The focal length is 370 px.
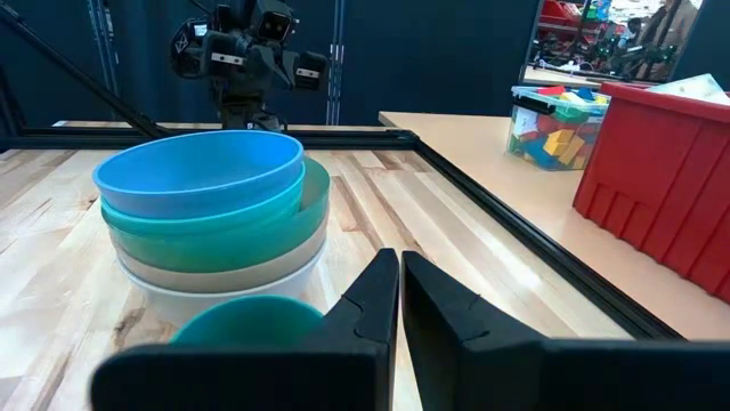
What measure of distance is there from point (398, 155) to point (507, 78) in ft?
3.805

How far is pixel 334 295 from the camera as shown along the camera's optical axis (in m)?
0.356

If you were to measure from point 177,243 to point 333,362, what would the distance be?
23.7cm

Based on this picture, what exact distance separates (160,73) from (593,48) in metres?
3.487

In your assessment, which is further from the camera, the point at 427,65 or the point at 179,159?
the point at 427,65

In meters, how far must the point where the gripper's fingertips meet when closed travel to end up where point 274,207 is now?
0.166

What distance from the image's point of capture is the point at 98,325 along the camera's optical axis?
0.969ft

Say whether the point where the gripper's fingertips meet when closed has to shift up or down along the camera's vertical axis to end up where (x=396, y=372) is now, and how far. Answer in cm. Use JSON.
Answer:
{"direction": "down", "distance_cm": 11.0}

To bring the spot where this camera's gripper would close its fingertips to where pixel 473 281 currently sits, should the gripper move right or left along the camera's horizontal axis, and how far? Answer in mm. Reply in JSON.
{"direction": "right", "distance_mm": 106}

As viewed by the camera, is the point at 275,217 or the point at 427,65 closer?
the point at 275,217

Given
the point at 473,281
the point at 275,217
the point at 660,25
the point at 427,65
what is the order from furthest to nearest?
1. the point at 660,25
2. the point at 427,65
3. the point at 473,281
4. the point at 275,217

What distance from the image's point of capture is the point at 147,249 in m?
0.244

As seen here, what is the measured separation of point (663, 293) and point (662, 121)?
21.4 cm

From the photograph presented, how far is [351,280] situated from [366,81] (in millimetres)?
1358

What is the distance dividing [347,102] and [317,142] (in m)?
0.921

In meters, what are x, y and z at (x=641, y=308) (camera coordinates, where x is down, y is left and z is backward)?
(0.099, -0.268, -0.353)

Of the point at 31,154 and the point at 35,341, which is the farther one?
the point at 31,154

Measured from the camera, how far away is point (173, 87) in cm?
135.2

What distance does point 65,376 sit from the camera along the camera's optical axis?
25.5 cm

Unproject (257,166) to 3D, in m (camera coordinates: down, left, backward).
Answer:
(-0.039, 0.104, -0.358)

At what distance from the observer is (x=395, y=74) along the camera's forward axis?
1.589 m

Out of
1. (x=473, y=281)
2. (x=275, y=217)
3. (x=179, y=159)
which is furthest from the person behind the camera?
(x=473, y=281)

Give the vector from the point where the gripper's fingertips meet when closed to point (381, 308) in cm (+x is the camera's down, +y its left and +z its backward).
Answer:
(0.1, 0.7, 4.1)

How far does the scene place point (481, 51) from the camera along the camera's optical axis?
5.209ft

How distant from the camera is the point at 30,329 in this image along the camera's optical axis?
28.7 centimetres

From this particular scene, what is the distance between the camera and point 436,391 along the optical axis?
72 mm

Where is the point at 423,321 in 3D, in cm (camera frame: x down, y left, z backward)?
(2.5, -1.3, -7.9)
